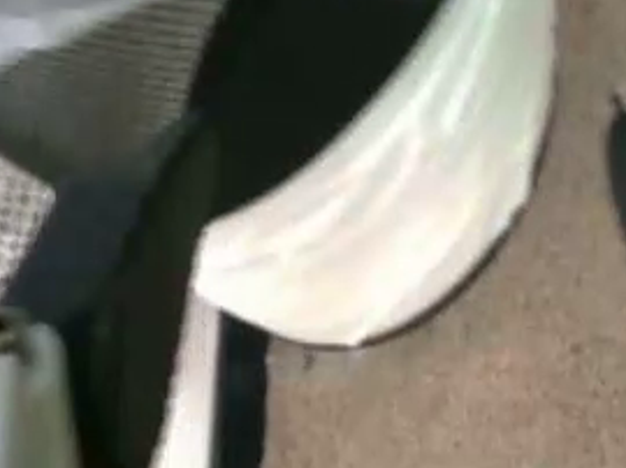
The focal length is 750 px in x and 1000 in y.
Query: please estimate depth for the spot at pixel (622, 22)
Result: Around 45.4 cm
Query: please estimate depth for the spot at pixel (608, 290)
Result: Around 44.0 cm
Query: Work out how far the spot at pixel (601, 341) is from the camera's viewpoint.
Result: Around 44.0 cm
